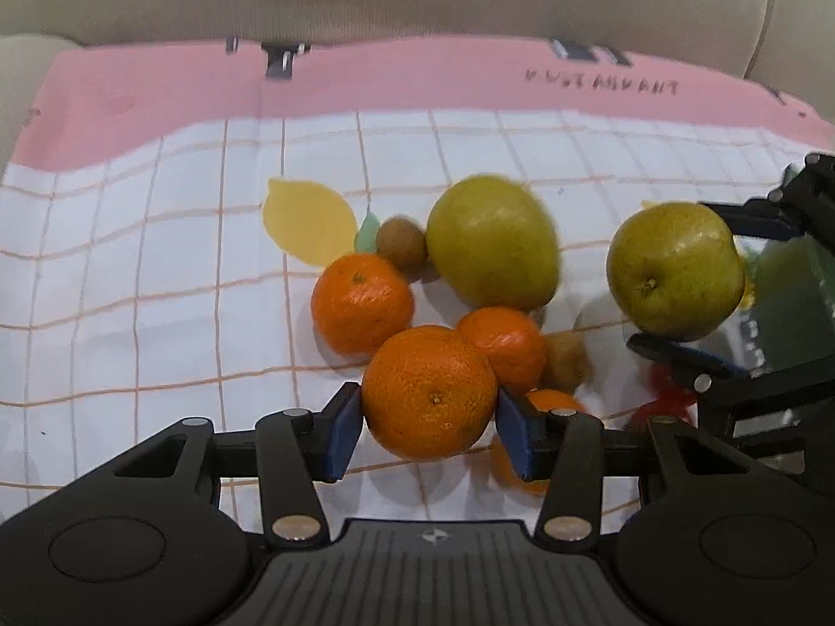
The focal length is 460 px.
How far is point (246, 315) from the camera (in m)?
0.21
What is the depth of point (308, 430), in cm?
10.5
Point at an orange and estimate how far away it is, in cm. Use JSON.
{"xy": [429, 388], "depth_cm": 13.2}
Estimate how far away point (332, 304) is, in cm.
19.0
